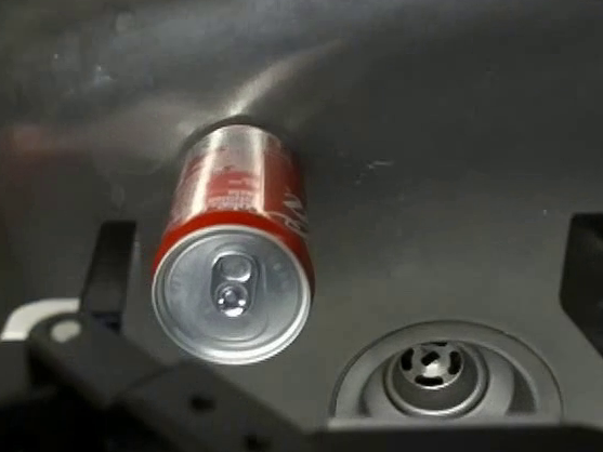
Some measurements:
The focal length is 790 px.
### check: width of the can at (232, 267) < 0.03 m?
no

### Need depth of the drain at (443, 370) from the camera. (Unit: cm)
That's 39.8 cm.

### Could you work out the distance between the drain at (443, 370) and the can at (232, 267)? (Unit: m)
They're about 0.182 m apart.

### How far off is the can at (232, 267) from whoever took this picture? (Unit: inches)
Looks like 10.6 in.

